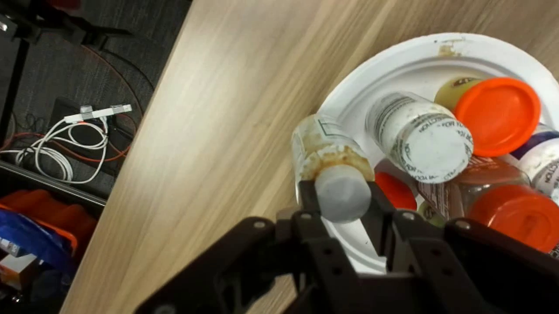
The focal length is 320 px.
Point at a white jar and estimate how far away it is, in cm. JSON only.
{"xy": [430, 143], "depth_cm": 17.9}
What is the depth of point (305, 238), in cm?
10.8
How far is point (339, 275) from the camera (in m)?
0.09
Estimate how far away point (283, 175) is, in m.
0.28
